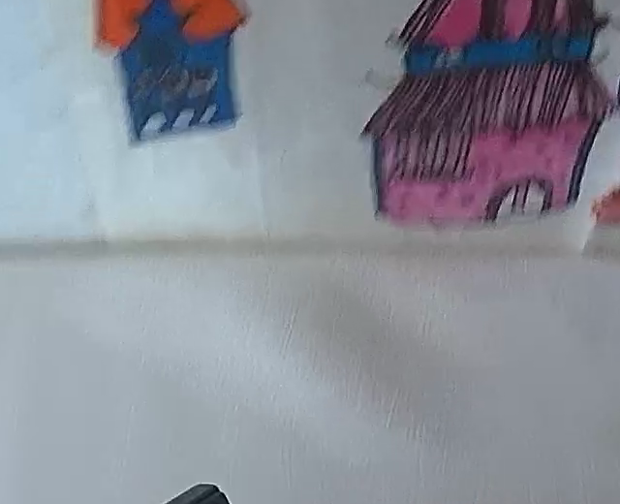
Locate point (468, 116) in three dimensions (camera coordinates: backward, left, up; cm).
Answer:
(-22.5, -4.9, 4.4)

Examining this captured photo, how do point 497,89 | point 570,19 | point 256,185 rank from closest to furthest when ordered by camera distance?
point 570,19 → point 497,89 → point 256,185

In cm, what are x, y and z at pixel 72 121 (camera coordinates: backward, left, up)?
(-22.9, 8.0, 4.3)

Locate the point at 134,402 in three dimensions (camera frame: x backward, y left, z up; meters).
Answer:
(-0.233, 0.060, -0.048)

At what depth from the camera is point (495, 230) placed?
0.265 metres

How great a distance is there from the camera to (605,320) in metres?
0.247

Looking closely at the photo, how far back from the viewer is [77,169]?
0.246m

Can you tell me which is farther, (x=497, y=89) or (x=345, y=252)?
(x=345, y=252)

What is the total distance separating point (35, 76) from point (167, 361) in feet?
0.339

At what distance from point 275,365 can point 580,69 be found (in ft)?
0.449

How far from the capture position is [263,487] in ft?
0.704

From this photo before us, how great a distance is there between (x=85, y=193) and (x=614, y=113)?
0.606ft

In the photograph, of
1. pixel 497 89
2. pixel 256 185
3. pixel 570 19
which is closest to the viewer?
pixel 570 19

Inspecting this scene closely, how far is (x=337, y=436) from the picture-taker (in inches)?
8.83

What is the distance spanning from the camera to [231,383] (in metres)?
0.236

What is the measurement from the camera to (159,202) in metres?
0.258

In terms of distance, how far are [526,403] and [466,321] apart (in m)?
0.037

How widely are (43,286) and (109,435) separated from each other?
0.224 feet

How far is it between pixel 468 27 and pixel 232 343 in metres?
0.127

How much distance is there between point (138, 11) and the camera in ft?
0.647

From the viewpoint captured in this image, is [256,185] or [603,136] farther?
[256,185]

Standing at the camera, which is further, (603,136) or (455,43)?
(603,136)

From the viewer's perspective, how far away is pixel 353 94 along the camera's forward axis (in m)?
0.221
